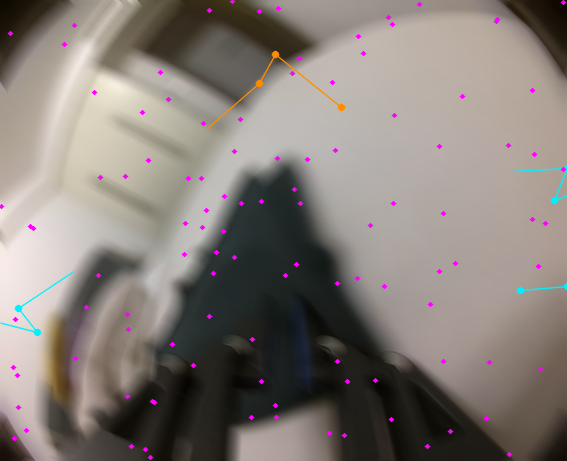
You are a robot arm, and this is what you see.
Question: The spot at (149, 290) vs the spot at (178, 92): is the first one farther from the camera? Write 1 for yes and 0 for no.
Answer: 0

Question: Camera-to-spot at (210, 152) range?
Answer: 2.16 m

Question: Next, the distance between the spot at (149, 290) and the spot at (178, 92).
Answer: 2.35 m

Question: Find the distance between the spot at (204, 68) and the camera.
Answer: 2.24 m

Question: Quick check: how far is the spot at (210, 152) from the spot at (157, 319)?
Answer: 2.03 m

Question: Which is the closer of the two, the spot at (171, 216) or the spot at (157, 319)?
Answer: the spot at (157, 319)

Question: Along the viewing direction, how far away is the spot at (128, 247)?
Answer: 2.10 m

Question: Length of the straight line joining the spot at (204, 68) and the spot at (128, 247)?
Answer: 2.70 m

